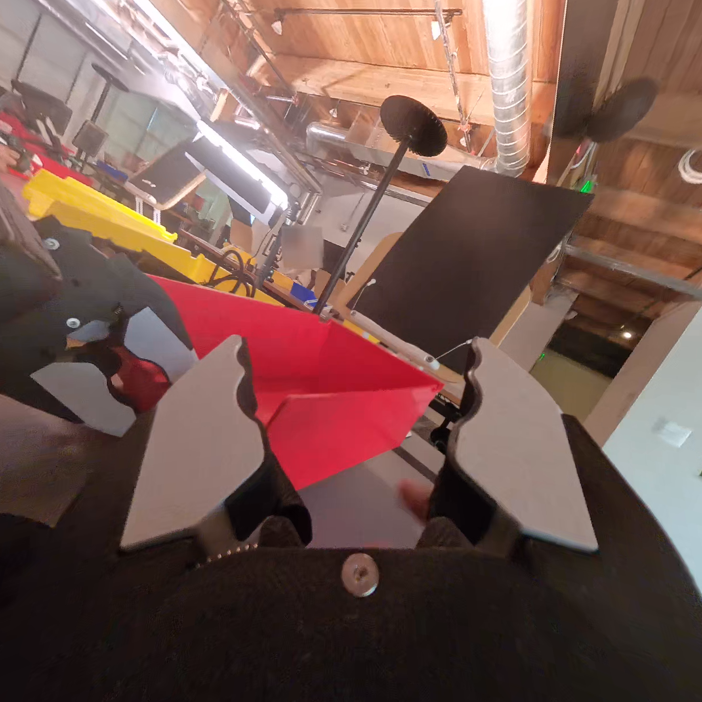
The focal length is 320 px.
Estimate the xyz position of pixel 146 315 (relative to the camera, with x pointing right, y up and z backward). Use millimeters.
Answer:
(-132, 22, -210)

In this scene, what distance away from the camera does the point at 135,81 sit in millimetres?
5134

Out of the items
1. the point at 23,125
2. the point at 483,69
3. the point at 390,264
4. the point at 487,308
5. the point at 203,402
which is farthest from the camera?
the point at 483,69

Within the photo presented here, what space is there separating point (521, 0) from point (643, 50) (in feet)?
4.381

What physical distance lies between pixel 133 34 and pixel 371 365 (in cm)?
706.0

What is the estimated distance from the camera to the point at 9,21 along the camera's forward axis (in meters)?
4.165

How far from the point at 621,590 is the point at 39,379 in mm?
262

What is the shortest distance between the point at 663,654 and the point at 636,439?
4.923 m

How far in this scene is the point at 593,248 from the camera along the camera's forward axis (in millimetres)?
4479

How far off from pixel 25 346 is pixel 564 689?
25.1cm

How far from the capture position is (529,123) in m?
2.426

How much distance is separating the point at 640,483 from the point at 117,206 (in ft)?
16.632

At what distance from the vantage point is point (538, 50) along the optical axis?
2545mm

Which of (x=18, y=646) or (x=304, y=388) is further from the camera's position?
(x=304, y=388)

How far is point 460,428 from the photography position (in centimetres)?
8.3

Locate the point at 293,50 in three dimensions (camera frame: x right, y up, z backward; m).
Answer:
(-0.756, 3.969, -4.308)

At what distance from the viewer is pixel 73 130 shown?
4.488m

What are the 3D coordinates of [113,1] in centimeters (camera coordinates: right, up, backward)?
(-327.5, 480.3, -455.8)

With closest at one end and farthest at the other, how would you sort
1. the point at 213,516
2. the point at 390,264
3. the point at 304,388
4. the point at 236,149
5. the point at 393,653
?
the point at 393,653 → the point at 213,516 → the point at 304,388 → the point at 390,264 → the point at 236,149

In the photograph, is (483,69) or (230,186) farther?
(483,69)

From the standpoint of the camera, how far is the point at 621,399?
407.7 centimetres

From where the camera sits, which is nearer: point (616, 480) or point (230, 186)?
point (616, 480)

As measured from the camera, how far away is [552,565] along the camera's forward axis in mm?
53
